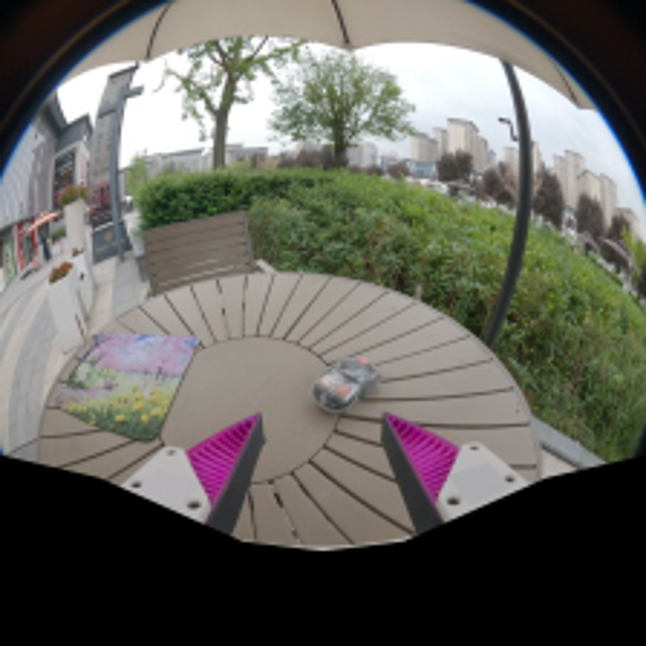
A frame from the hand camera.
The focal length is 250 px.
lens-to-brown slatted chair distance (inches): 39.7
